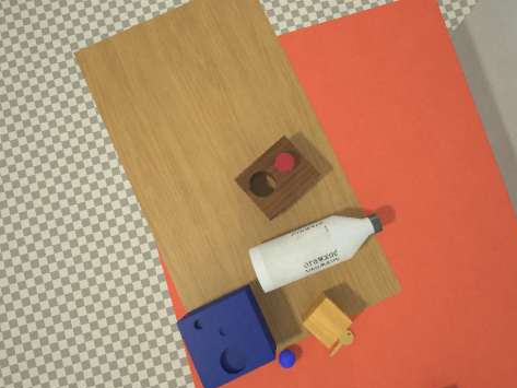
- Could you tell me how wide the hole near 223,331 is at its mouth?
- 1 cm
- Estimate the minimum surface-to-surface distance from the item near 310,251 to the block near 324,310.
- 4 cm
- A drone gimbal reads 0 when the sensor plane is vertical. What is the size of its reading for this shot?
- 83°
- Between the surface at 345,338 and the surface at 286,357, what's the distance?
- 10 cm
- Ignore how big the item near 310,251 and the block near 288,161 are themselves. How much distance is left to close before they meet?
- 3 cm
